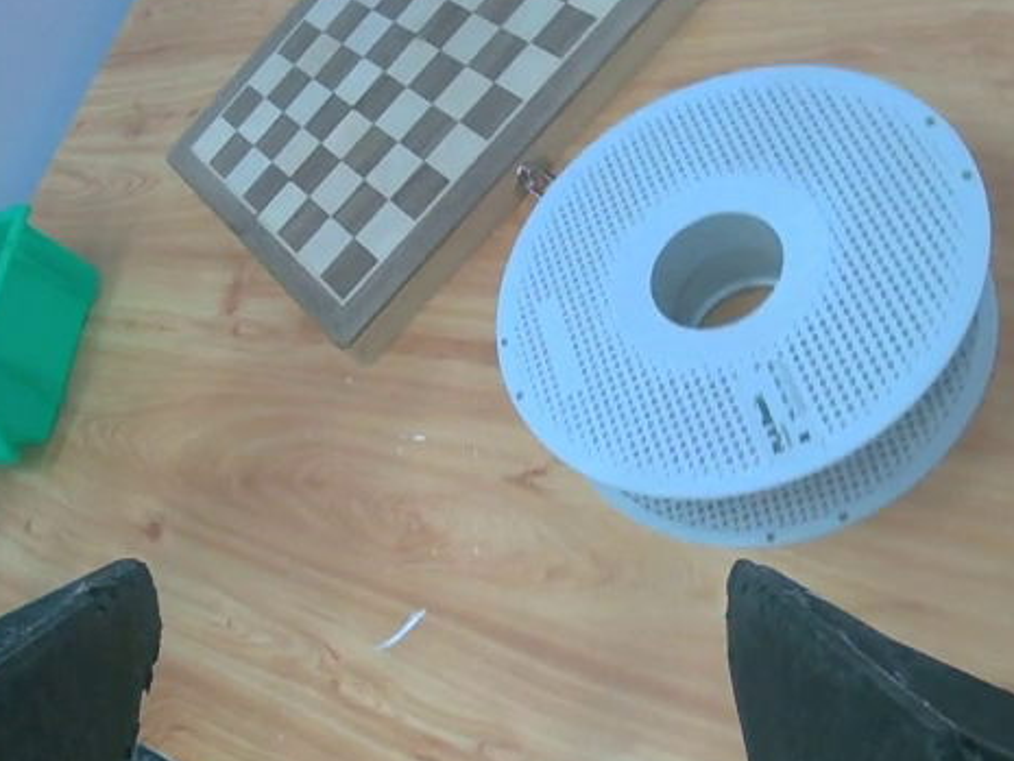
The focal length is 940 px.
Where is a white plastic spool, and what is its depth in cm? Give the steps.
Location: (788, 179)
Opposite edges: (499, 327), (992, 289)
Span in pixels = √((992 − 499)² + (327 − 289)²) = 494 px
Real span ≈ 19.4 cm
Distance from the camera = focal length × real span / span in pixels = 940 × 19.4 / 494 = 36.9 cm
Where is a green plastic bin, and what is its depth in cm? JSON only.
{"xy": [5, 288], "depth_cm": 64.9}
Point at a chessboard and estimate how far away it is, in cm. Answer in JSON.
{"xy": [448, 57], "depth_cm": 57.5}
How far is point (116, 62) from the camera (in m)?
0.852
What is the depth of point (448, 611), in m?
0.462
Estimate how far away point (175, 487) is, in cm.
59.6
